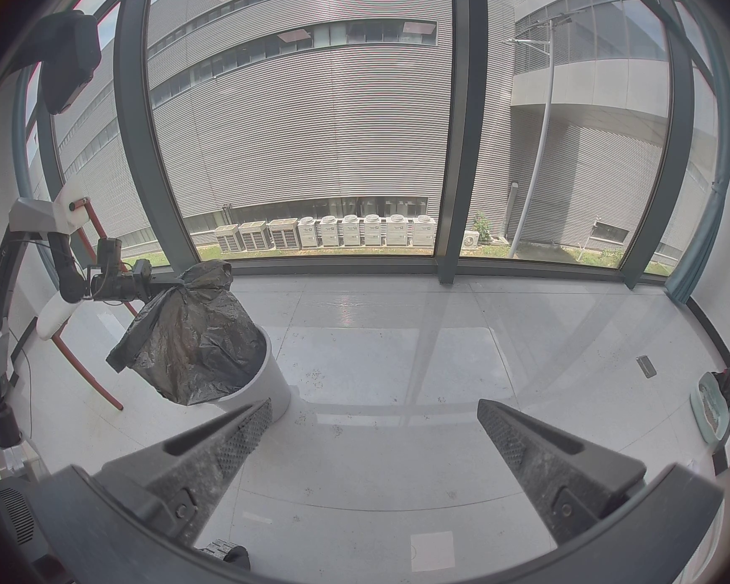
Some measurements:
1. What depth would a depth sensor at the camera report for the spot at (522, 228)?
About 36.2 in
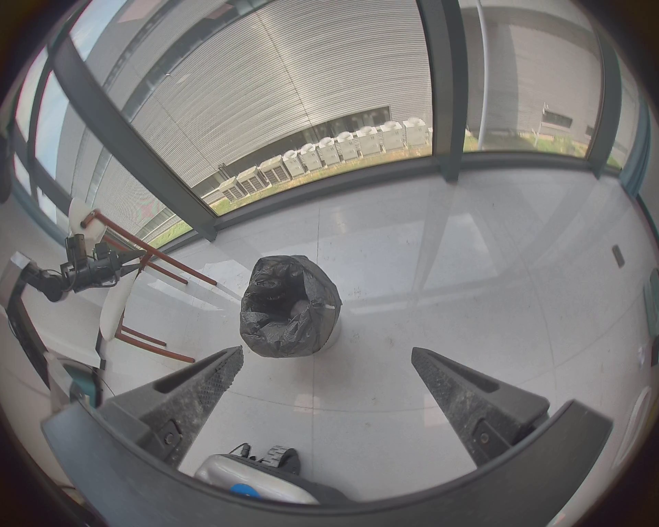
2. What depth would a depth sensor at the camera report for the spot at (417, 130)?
About 25.1 in
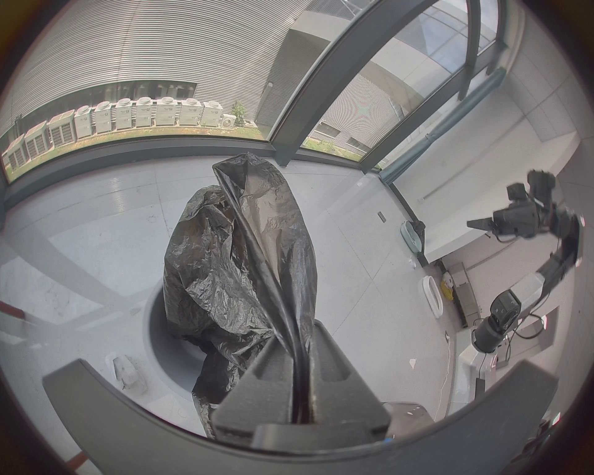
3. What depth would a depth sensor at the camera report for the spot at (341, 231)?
About 36.3 in
